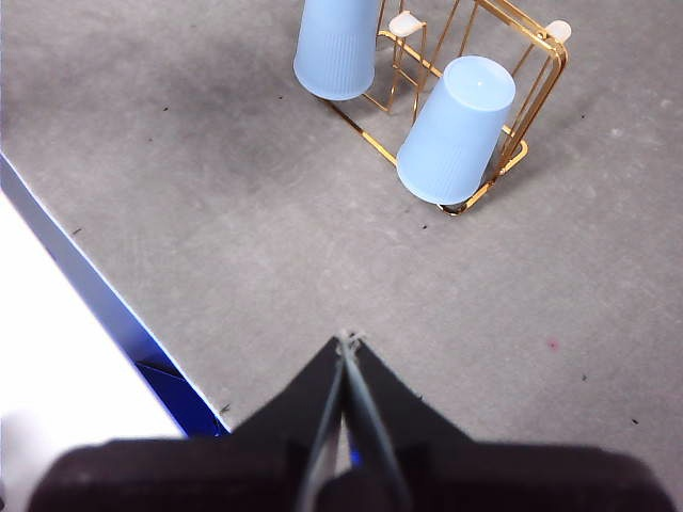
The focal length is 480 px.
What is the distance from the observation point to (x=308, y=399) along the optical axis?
9.3cm

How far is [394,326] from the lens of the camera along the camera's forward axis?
0.434 metres

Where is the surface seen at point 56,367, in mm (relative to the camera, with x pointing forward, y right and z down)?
(399, -243, 94)

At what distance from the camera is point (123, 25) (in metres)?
0.549

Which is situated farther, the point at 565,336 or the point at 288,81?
the point at 288,81

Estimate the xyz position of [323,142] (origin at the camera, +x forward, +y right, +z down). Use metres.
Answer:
(0.507, -0.028, -0.118)

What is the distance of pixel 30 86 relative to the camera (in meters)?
0.506

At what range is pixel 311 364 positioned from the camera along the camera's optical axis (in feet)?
0.358

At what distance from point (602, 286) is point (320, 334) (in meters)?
0.273

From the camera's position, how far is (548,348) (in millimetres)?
435

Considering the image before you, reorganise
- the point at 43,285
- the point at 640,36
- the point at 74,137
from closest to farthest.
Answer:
the point at 43,285
the point at 74,137
the point at 640,36

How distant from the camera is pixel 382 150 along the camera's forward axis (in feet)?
1.657

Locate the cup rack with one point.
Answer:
(534, 84)

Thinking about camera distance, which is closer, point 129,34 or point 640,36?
point 129,34

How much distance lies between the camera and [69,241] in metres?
0.445

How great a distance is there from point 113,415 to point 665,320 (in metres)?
0.495

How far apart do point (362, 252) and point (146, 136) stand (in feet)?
0.824

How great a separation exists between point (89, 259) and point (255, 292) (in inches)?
5.97
